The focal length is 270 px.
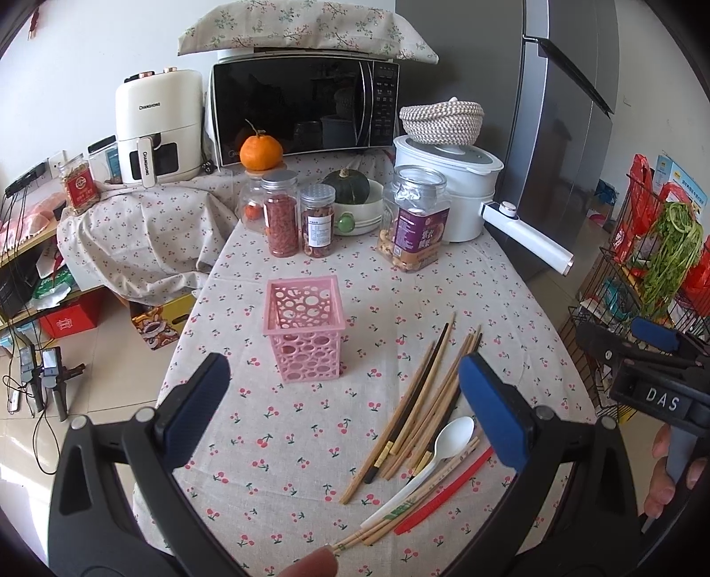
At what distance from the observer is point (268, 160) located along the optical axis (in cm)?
46.1

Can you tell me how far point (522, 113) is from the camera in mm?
441

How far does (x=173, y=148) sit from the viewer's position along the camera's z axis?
19.42 inches

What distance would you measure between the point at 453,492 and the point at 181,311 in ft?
2.377

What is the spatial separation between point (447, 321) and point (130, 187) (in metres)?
0.740

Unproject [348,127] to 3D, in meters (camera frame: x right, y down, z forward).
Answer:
(0.014, -0.370, 0.598)

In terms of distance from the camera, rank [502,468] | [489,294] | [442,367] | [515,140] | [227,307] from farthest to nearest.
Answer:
1. [515,140]
2. [489,294]
3. [227,307]
4. [442,367]
5. [502,468]

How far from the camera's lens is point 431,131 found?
438 mm

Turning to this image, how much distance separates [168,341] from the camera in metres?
0.662

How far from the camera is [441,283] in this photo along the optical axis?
17.50 inches

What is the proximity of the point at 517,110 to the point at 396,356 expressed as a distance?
608 mm

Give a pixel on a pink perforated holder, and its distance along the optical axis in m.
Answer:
(306, 329), 0.240 m

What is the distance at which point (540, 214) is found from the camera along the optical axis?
63.3 centimetres

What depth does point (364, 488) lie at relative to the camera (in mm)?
207

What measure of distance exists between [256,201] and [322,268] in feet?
0.632

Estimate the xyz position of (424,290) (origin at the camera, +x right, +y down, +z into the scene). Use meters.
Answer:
(0.133, 0.020, 0.431)

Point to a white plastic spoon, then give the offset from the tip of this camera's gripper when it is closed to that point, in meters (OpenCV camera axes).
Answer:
(453, 437), offset (0.118, 0.136, 0.108)

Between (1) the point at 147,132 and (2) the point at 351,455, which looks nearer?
(2) the point at 351,455

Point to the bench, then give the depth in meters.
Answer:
(275, 413), 0.269 meters

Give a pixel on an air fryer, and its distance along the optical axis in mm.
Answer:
(158,129), 441 mm

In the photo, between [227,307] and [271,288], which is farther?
[227,307]
